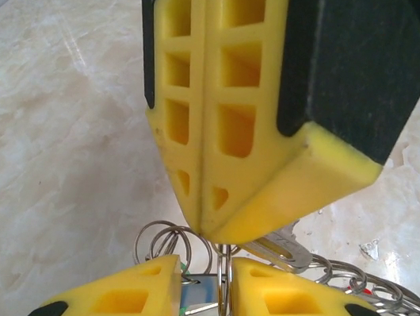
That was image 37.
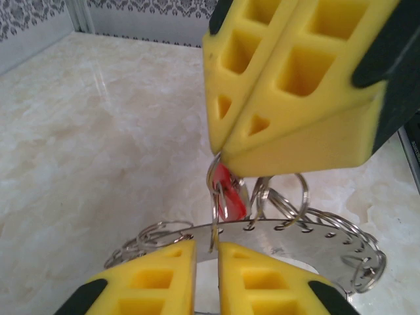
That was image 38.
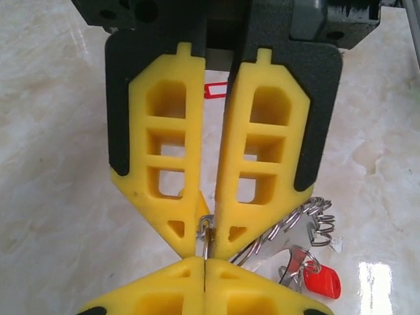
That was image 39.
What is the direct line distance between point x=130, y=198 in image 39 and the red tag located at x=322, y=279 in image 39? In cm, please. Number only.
19.7

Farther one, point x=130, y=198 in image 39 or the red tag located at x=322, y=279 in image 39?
red tag located at x=322, y=279 in image 39

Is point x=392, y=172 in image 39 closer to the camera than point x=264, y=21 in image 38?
no

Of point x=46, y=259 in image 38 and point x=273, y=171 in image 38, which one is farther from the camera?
point x=46, y=259 in image 38

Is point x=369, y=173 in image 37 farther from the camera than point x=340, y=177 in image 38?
no

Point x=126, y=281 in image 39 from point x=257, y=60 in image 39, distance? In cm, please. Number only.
22.7

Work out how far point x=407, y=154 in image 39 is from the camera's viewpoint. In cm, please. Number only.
33.7

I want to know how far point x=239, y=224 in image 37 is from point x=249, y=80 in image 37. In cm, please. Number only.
3.0

